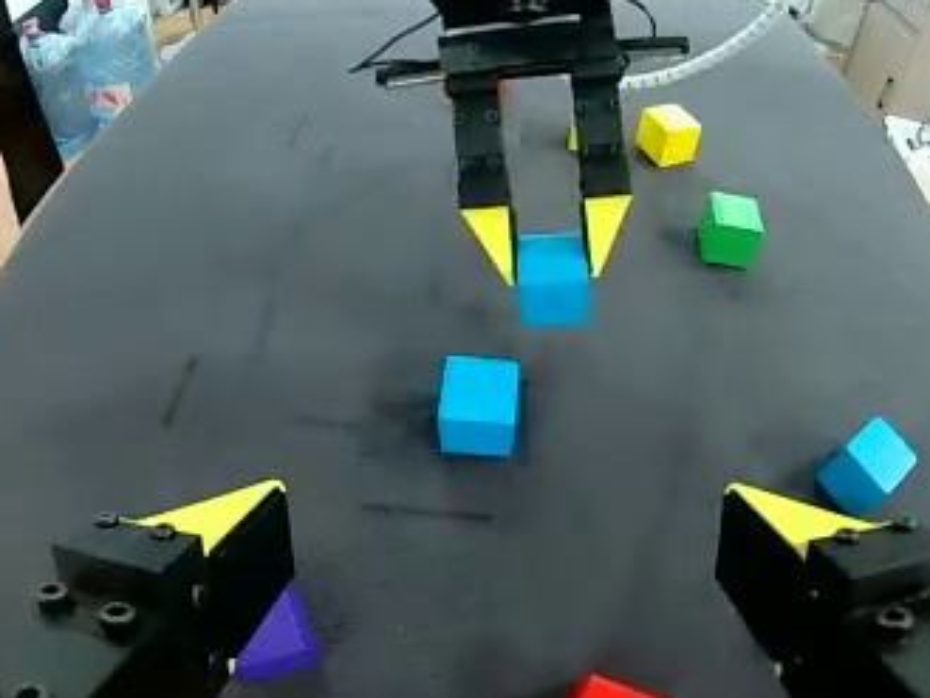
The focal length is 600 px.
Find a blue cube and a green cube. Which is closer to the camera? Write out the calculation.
Blue cube: at (479, 405), depth ≈ 22.9 cm
Green cube: at (730, 233), depth ≈ 31.5 cm
Depths: 22.9 < 31.5
Closer: blue cube
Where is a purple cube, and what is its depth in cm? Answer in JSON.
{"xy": [284, 645], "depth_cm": 15.8}
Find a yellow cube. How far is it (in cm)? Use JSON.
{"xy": [665, 128], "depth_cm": 37.6}
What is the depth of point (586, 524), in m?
0.23
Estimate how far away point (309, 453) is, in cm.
23.9
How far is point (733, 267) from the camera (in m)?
0.33
